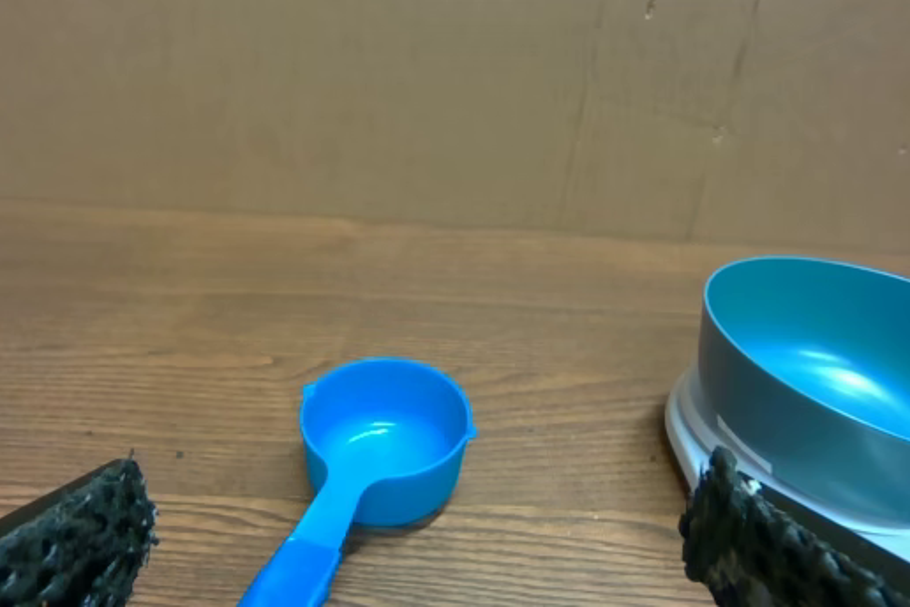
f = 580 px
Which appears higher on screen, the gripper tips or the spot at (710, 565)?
The gripper tips are higher in the picture.
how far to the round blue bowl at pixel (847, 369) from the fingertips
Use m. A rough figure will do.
The Euclidean distance from the gripper fingertips to the round blue bowl at pixel (847, 369) is 0.36m.
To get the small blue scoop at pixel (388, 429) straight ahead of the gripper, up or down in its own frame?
In the gripper's own frame, pointing straight at the small blue scoop at pixel (388, 429) requires the gripper to move down.
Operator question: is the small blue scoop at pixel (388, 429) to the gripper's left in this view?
Yes.
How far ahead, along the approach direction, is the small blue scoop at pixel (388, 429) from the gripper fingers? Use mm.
Along where the gripper points, the separation between its tips and the small blue scoop at pixel (388, 429) is 192mm.
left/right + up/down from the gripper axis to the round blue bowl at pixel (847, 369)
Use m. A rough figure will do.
To line the gripper up with the round blue bowl at pixel (847, 369) in its own frame, it should move 0.26m right and 0.12m down.
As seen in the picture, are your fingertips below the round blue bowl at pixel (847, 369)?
Yes.
